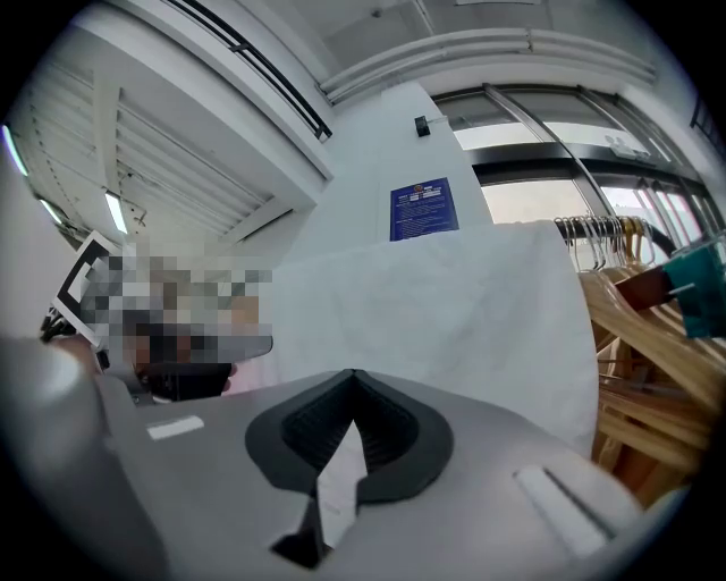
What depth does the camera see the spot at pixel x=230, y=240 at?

74.1 inches

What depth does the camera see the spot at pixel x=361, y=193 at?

38.2 inches

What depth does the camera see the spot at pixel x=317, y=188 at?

47.4 inches

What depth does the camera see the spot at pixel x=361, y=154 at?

45.0 inches

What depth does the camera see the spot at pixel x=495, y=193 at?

35.7 inches

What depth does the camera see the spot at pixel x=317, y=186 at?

47.4 inches

